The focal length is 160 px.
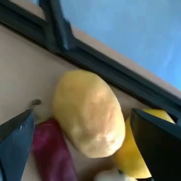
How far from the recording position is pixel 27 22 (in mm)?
147

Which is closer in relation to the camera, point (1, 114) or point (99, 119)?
point (99, 119)

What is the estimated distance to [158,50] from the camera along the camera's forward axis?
20.7 centimetres

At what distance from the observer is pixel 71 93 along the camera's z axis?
0.131 m

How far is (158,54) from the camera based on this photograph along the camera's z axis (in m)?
0.206

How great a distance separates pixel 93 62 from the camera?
0.163 meters

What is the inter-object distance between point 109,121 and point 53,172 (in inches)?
2.56

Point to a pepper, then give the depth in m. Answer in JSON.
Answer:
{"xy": [53, 148], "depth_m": 0.136}

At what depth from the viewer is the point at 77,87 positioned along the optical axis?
13.1cm

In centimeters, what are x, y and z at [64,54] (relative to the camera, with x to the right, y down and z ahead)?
(-2.5, -3.5, 15.3)

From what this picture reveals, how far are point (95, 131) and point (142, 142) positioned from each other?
0.128 feet

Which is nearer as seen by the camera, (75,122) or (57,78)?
(75,122)

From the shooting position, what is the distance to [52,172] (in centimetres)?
13.5

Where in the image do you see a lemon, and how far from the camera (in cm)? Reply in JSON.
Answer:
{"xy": [89, 113], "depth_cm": 12.7}

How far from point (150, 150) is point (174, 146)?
0.059ft

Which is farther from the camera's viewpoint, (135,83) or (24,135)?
(135,83)

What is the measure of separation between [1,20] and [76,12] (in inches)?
3.07

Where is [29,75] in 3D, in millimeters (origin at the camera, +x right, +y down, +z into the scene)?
(-62, -15, 159)

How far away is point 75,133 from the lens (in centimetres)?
12.8
